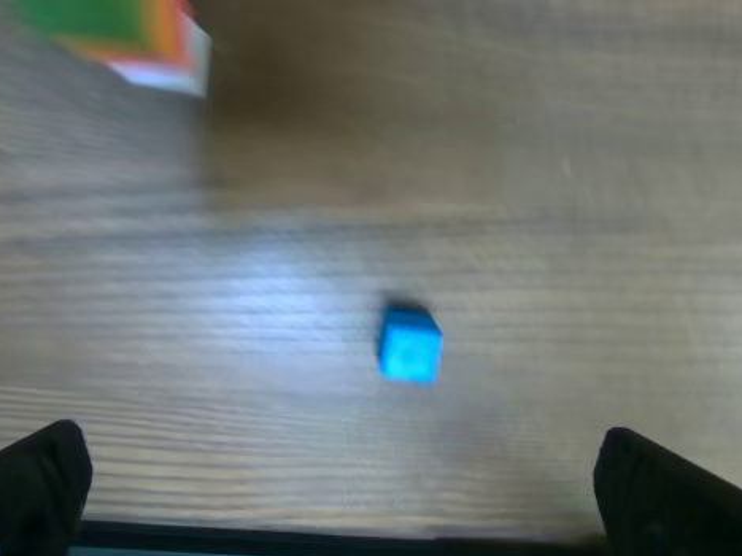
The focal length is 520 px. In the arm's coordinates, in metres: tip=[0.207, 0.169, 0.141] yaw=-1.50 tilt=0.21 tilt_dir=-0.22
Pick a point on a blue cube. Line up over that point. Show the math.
Blue cube: pixel (410, 334)
Going straight down, the gripper lands at: (323, 259)
Error right in the image: about 0.041 m
Error up in the image: about -0.031 m
Image right, in the arm's axes = (cos(yaw), sin(yaw)) = (cos(-1.50), sin(-1.50)) = (0.071, -0.997)
Image up, in the arm's axes = (-sin(yaw), cos(yaw)) = (0.997, 0.071)
Move = error right * image right + error up * image up = 0.041 * (0.071, -0.997) + (-0.031) * (0.997, 0.071) = (-0.028, -0.043) m
Goal = tip + move = (0.207, 0.169) + (-0.028, -0.043) = (0.179, 0.126) m
Length of the move = sqrt((-0.028)^2 + (-0.043)^2) = 0.051 m
Lined up to begin with (within 0.02 m)? 0.051 >= 0.02, so no
